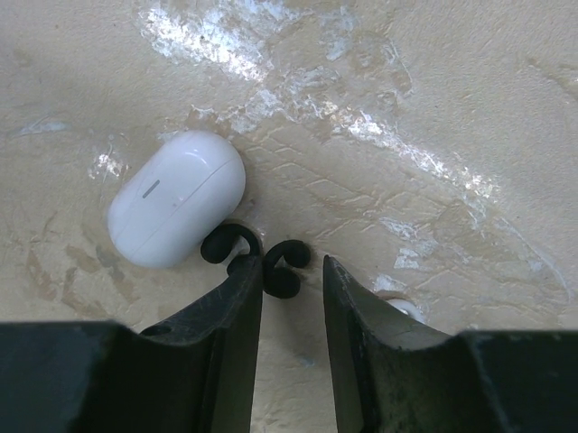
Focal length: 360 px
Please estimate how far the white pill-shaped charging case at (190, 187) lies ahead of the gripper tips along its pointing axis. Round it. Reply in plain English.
The white pill-shaped charging case at (190, 187): 2 centimeters.

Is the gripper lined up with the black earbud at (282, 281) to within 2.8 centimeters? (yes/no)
yes

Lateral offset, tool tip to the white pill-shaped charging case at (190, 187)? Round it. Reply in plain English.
It's 4 centimeters left.

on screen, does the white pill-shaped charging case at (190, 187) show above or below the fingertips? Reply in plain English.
In the picture, the white pill-shaped charging case at (190, 187) is above the fingertips.

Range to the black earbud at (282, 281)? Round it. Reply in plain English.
16 centimeters.

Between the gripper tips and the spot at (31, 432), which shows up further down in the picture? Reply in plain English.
In the picture, the spot at (31, 432) appears further down.

